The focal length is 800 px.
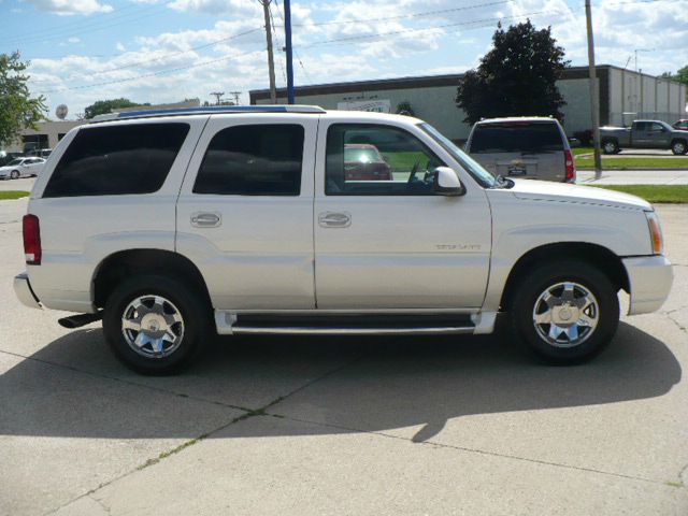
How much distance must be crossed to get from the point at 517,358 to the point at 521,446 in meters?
1.85

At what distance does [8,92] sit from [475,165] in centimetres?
5324

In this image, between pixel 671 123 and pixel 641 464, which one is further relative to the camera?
pixel 671 123

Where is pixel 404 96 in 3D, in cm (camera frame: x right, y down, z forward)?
(468, -1245, 6166)

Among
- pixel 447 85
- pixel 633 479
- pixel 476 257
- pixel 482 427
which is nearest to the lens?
pixel 633 479

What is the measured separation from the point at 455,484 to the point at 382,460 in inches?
18.9

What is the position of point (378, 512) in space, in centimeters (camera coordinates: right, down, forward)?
(16, 119, 376)

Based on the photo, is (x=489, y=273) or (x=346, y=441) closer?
(x=346, y=441)

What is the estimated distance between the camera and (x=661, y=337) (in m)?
6.75

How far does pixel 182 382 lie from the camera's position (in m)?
5.95

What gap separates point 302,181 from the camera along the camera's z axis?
5859 mm

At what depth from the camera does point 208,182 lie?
5.96 m

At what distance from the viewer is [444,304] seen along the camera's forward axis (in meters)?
5.93

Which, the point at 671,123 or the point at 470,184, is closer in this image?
the point at 470,184

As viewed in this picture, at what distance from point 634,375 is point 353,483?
264cm

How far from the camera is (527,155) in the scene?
12.2 m

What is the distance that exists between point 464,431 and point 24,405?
298 centimetres

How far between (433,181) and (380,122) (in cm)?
66

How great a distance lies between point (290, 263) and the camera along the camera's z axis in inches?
230

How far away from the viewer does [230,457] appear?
449 centimetres

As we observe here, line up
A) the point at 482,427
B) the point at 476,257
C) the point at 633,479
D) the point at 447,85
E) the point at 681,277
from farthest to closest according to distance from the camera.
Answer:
1. the point at 447,85
2. the point at 681,277
3. the point at 476,257
4. the point at 482,427
5. the point at 633,479

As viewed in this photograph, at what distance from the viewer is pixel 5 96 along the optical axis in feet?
172

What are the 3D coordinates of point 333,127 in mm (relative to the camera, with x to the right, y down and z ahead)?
(-76, -975, 5977)
